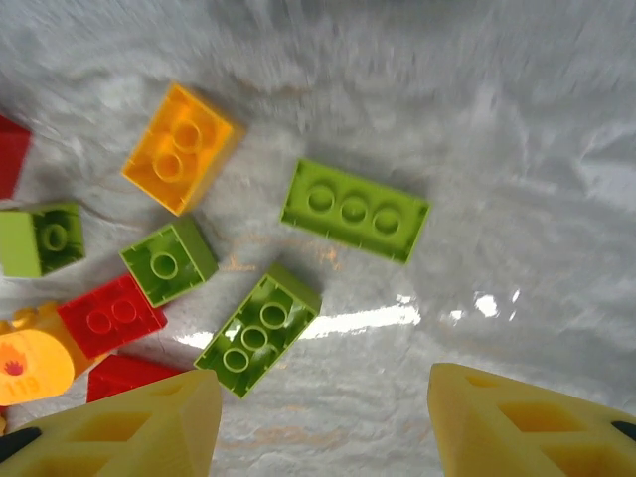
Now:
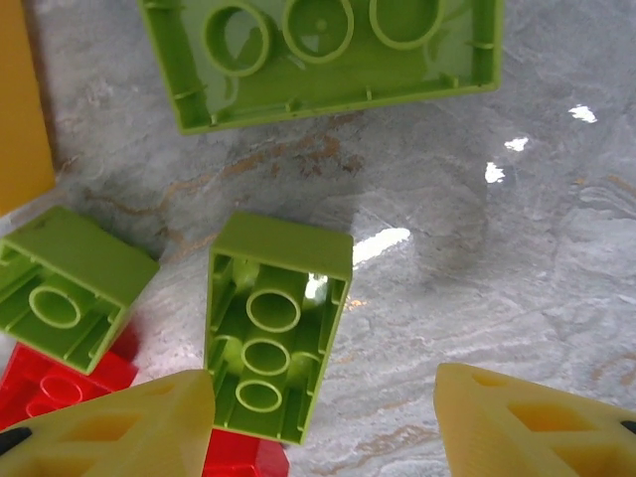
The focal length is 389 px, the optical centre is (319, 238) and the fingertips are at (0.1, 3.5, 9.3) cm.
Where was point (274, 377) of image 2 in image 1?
[251, 352]
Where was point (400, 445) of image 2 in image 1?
[283, 440]
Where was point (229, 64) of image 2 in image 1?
[312, 205]
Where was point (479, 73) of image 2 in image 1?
[403, 257]
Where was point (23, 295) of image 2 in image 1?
[151, 252]
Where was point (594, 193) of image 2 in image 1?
[432, 327]
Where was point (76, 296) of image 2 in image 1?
[181, 265]
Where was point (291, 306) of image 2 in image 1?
[283, 317]
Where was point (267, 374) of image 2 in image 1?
[249, 348]
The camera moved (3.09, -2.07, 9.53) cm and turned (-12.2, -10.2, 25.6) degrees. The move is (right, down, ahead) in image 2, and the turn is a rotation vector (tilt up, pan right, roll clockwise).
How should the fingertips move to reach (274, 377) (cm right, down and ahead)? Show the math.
Same point in image 1: (251, 352)
Lens distortion: small
With the camera's turn undone = (251, 352) rotated by (12.2, 10.2, -25.6) degrees = (356, 270)
Disparity in y = 270 - 377 = -107 px
Pixels from centre = 270 - 238 = 32 px
Depth = (focal length * move down - pixels from centre * move ahead) / disparity = (389 * (-2.07) - 32 * 9.53) / (-107) = (-805.23 - 304.96) / (-107) = -1110.19 / (-107) = 10.4 cm
Right of the camera = (x - centre x) * depth / focal length = (274 - 319) * 10.4 / 389 = -1.2 cm
Down from the camera = (y - centre y) * depth / focal length = (377 - 238) * 10.4 / 389 = 3.7 cm
Offset = (right, down, depth) - fingertips = (-1.2, 3.7, 10.4) - (0.1, 3.5, 9.3) = (-1.3, 0.2, 1.1) cm
Would closing now pinch that exact spot? maybe
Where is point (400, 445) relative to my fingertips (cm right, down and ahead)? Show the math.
Same point in image 1: (283, 440)
Lens distortion: small
With the camera's turn undone = (283, 440) rotated by (12.2, 10.2, -25.6) degrees = (418, 330)
Disparity in y = 330 - 445 = -115 px
Pixels from centre = 330 - 238 = 92 px
Depth = (focal length * move down - pixels from centre * move ahead) / disparity = (389 * (-2.07) - 92 * 9.53) / (-115) = (-805.23 - 876.76) / (-115) = -1681.99 / (-115) = 14.6 cm
Right of the camera = (x - centre x) * depth / focal length = (400 - 319) * 14.6 / 389 = 3.0 cm
Down from the camera = (y - centre y) * depth / focal length = (445 - 238) * 14.6 / 389 = 7.8 cm
Offset = (right, down, depth) - fingertips = (3.0, 7.8, 14.6) - (0.1, 3.5, 9.3) = (2.9, 4.3, 5.3) cm
Would closing now pinch that exact spot? no
